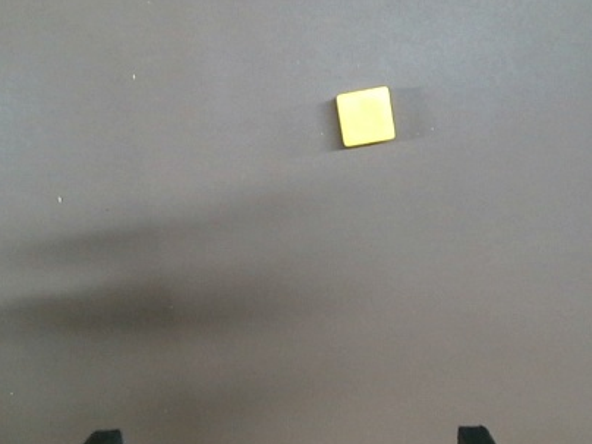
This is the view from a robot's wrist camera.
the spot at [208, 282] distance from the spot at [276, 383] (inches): 5.5
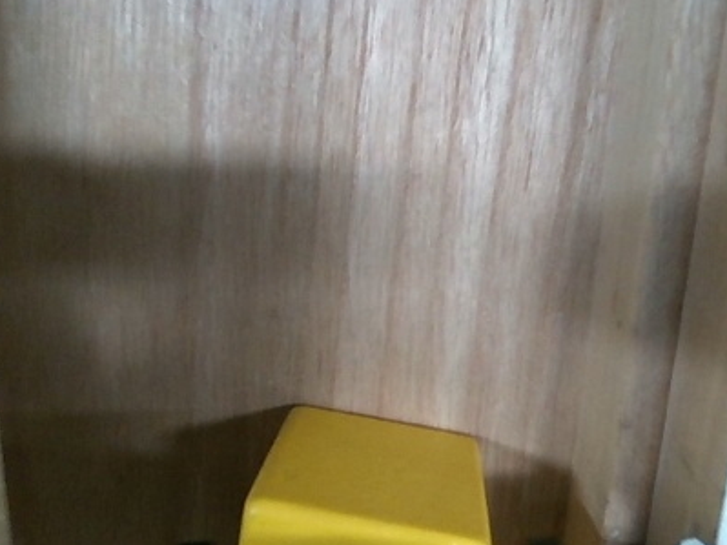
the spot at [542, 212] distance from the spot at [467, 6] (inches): 2.0
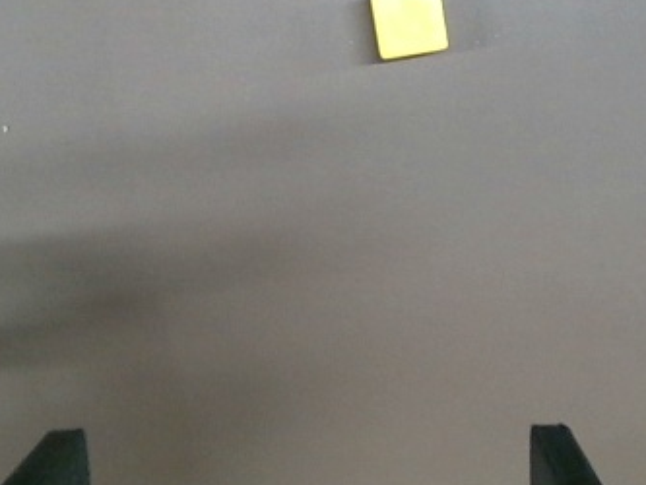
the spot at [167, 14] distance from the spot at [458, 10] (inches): 8.9
